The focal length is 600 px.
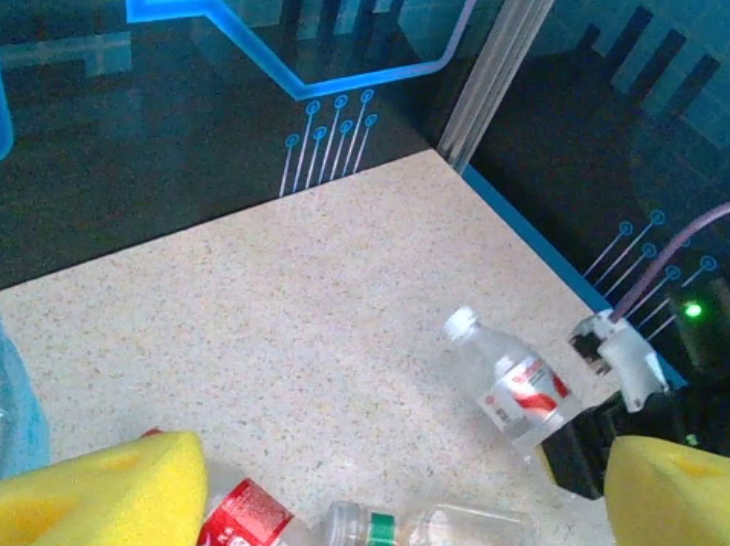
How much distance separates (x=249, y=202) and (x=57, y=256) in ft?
0.666

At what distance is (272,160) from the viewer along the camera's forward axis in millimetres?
642

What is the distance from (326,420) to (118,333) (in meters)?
0.203

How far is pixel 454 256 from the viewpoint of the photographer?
715 millimetres

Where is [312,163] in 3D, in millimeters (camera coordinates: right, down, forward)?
(-61, -127, 689)

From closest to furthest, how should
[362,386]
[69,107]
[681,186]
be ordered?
[69,107] < [362,386] < [681,186]

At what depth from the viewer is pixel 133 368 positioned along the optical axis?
1.740 feet

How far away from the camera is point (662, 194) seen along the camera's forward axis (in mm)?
644

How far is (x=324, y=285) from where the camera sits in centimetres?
63.8

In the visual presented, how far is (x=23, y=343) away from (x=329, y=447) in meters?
0.275

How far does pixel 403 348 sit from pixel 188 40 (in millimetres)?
350

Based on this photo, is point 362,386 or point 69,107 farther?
point 362,386

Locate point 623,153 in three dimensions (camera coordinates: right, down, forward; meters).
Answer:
(0.298, -0.138, 0.662)

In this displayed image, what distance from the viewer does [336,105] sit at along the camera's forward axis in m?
0.637

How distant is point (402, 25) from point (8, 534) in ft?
1.987

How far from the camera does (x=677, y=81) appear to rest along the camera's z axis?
58.5 centimetres

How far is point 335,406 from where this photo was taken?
55.7cm

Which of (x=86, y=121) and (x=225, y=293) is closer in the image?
(x=86, y=121)

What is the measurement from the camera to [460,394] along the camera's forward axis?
1.967 ft

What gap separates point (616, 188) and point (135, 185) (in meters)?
0.525

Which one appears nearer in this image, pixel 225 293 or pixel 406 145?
pixel 225 293

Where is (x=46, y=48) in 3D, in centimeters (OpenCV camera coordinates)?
(-21.6, -15.3, 40.5)

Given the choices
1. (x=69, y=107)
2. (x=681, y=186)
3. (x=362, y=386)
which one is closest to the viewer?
(x=69, y=107)
